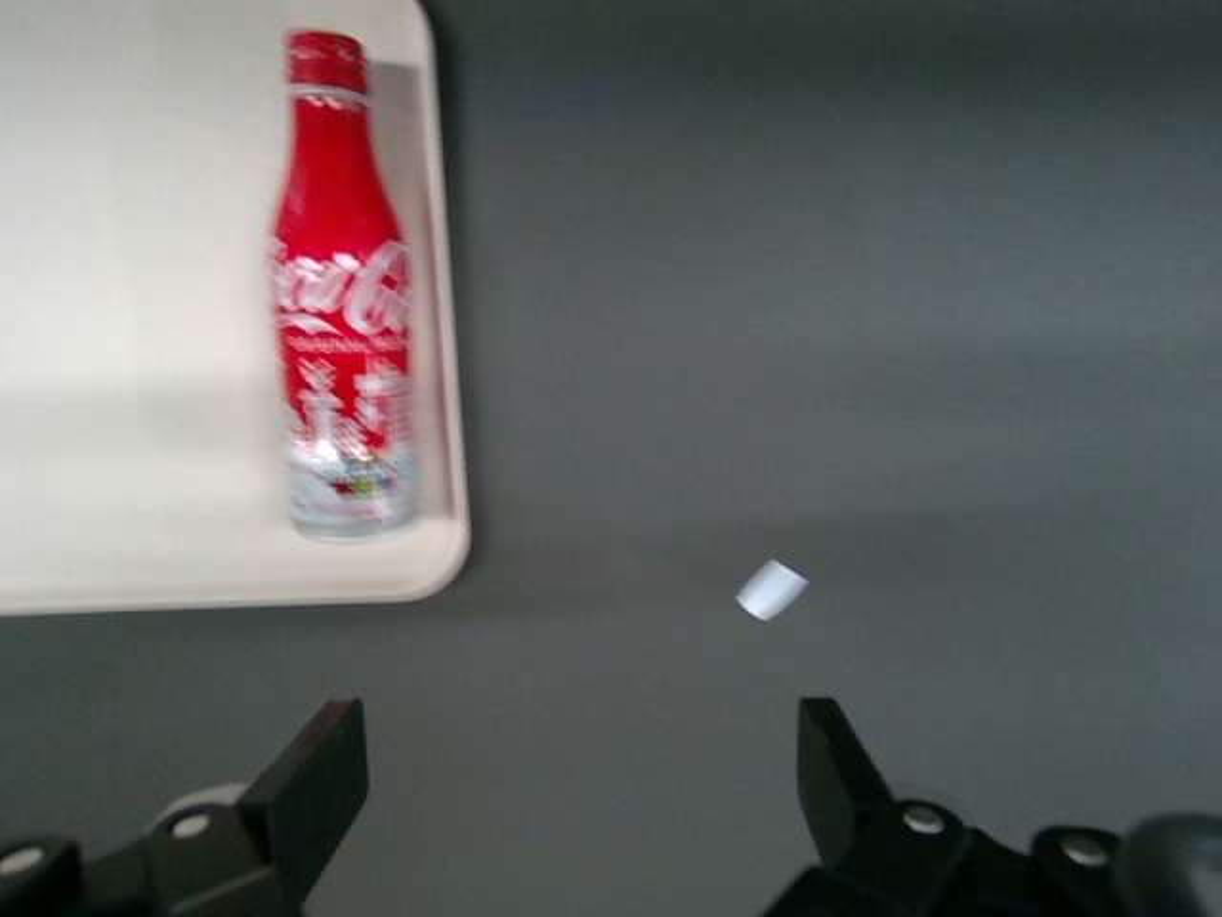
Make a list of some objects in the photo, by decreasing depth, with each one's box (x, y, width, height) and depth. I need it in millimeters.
1. small white block: [737, 560, 71, 61]; 364 mm
2. white tray: [0, 0, 470, 615]; 295 mm
3. red Coca-Cola bottle: [269, 31, 145, 508]; 272 mm

